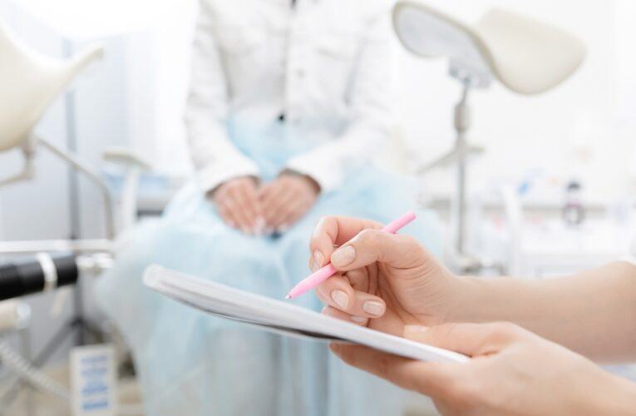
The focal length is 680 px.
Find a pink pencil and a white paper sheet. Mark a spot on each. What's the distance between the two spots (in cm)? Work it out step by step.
Pink pencil: pixel (332, 269), depth ≈ 58.2 cm
White paper sheet: pixel (281, 314), depth ≈ 47.9 cm
Gap across the image ≈ 4.4 cm
Depth gap = 58.2 - 47.9 = 10.3 cm
Total distance = √(gap across the image² + depth gap²) = √(4.4² + 10.3²) = 11.2 cm
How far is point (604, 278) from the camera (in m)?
0.732
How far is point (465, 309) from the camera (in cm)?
67.9
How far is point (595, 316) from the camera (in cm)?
71.2
